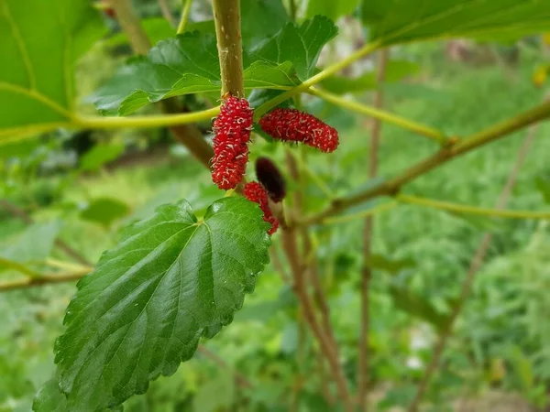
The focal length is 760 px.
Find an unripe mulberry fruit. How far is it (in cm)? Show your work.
Pixel: (231, 143)
Opposite edges: (225, 189), (236, 97)
Size in pixels = √((236 − 225)² + (189 − 97)²) = 93 px
Real size ≈ 2.6 cm
Distance = focal length × real size / size in pixels = 760 × 2.6 / 93 = 21.2 cm
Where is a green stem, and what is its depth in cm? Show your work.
Pixel: (145, 120)
Opposite edges: (70, 124), (218, 113)
Size in pixels = √((218 − 70)² + (124 − 113)²) = 148 px
Real size ≈ 4.8 cm
Distance = focal length × real size / size in pixels = 760 × 4.8 / 148 = 24.6 cm
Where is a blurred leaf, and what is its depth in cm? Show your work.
Pixel: (205, 66)
Opposite edges: (93, 95), (335, 33)
Size in pixels = √((335 − 93)² + (95 − 33)²) = 250 px
Real size ≈ 7.8 cm
Distance = focal length × real size / size in pixels = 760 × 7.8 / 250 = 23.7 cm
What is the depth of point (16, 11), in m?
0.233
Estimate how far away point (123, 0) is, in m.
0.296
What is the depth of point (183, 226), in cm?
22.5
